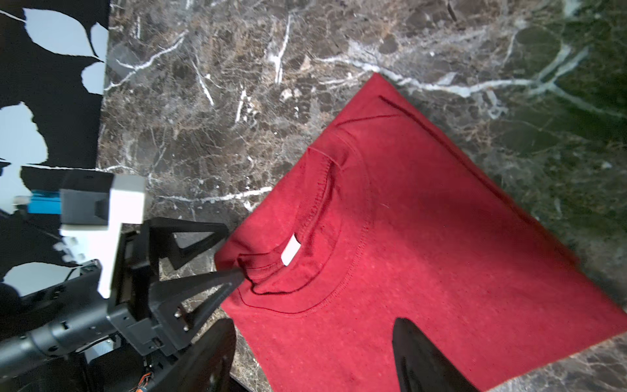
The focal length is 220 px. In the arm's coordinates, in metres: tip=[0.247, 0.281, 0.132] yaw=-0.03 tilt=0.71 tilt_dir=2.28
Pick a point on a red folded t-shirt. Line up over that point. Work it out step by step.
Red folded t-shirt: at (407, 221)
Going straight down, the gripper lands at: (375, 268)
Gap right in the picture: about 0.025 m
Gap up in the picture: about 0.039 m
Picture right, in the arm's axes = (cos(yaw), sin(yaw)) = (cos(-0.03), sin(-0.03)) = (1.000, -0.030)
Picture up, in the arm's axes = (-sin(yaw), cos(yaw)) = (0.030, 1.000)
Move = gap right * picture right + gap up * picture up = 0.025 * (1.000, -0.030) + 0.039 * (0.030, 1.000) = (0.026, 0.038) m
Target = tip + move = (0.247, 0.281) + (0.026, 0.038) = (0.273, 0.319) m
Distance to move = sqrt(0.026^2 + 0.038^2) = 0.046 m
Already lined up (within 0.02 m)? 0.046 >= 0.02, so no
